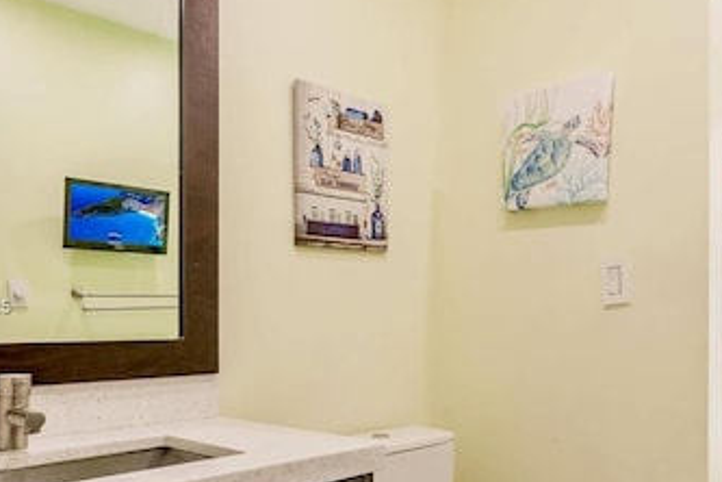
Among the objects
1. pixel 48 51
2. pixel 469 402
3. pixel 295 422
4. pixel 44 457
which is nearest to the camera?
pixel 44 457

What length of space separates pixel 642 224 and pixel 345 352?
83 cm

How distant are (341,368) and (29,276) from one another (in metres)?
0.79

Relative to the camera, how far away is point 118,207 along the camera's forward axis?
56.2 inches

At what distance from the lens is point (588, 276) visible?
1.72 metres

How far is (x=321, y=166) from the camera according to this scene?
1776 mm

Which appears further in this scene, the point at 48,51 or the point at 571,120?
the point at 571,120

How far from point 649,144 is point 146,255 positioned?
118 cm

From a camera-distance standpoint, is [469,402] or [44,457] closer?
[44,457]

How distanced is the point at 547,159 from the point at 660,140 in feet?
1.00

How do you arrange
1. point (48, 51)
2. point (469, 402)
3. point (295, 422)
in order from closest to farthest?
point (48, 51), point (295, 422), point (469, 402)

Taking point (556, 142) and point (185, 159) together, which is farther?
point (556, 142)

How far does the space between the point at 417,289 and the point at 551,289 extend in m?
0.42

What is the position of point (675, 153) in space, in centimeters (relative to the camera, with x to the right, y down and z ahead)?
(75, -21, 158)

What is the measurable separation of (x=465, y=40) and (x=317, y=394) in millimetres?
1164

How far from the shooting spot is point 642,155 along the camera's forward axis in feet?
5.37

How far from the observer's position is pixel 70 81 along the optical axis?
4.60 ft

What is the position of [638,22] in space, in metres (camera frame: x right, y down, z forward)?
(0.69, -0.54, 1.68)

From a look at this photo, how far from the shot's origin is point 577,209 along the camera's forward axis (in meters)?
1.76

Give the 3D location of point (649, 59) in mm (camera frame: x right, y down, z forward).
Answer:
(709, -440, 1651)

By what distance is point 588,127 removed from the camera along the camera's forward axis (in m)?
1.73

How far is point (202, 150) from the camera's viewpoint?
60.0 inches

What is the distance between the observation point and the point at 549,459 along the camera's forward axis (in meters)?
1.76
